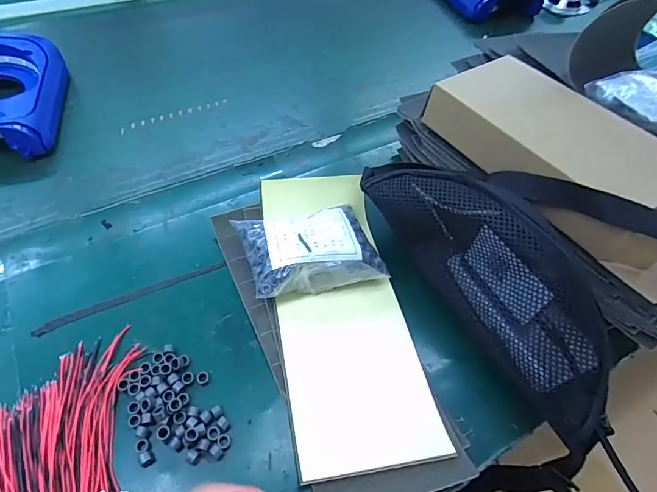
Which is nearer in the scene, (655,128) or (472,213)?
(472,213)

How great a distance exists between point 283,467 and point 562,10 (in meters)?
0.992

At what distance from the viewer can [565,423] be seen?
0.352 meters

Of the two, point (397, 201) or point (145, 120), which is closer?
point (397, 201)

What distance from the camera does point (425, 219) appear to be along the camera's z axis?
0.407 meters

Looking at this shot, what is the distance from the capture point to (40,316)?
36.6 cm

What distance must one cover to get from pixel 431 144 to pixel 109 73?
0.514 metres

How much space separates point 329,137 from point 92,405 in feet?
1.373

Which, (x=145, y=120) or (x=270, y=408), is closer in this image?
(x=270, y=408)

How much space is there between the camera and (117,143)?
0.513 metres

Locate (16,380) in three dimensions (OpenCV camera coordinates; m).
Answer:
(-0.266, 0.114, 0.333)

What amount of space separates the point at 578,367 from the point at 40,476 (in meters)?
0.408

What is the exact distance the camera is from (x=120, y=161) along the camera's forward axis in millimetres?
495

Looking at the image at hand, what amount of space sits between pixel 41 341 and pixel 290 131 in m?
0.389

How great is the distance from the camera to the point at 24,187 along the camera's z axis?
1.485 feet

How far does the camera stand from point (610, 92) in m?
0.456

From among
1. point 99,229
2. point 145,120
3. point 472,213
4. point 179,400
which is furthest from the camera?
point 145,120

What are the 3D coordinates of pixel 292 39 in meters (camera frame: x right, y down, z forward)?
(-0.070, -0.398, 0.756)

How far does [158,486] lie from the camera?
12.23 inches

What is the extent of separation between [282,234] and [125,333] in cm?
17.2

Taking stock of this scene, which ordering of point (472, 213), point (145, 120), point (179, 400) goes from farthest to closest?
point (145, 120) > point (472, 213) > point (179, 400)

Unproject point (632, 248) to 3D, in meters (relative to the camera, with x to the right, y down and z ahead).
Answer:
(0.253, 0.000, 0.374)

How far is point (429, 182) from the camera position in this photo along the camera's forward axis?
393 millimetres
